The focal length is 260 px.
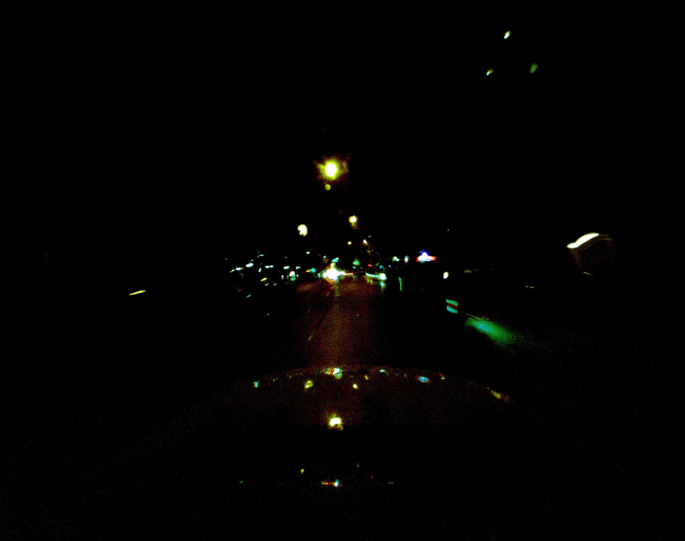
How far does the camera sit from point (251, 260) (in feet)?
198

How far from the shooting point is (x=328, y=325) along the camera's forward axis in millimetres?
7265

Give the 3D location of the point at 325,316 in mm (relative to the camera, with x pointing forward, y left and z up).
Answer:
(8463, 712, -1545)

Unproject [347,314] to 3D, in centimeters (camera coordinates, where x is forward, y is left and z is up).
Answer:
(884, 0, -154)

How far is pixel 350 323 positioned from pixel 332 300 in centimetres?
589

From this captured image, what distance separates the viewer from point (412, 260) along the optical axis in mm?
33145

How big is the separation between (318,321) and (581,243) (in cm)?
1501

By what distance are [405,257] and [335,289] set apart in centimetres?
2239

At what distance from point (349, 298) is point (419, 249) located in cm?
2182

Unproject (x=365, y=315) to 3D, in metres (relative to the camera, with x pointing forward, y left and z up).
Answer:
(8.54, -0.59, -1.52)

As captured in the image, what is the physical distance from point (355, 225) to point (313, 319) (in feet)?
112

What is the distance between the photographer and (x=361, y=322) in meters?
7.39

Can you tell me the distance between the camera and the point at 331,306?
10740 mm

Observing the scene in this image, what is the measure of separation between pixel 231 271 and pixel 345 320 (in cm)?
2798

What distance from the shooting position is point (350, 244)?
54808 mm

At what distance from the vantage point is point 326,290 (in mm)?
19346

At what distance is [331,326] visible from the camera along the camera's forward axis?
702 cm

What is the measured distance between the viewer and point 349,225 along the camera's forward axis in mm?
46662
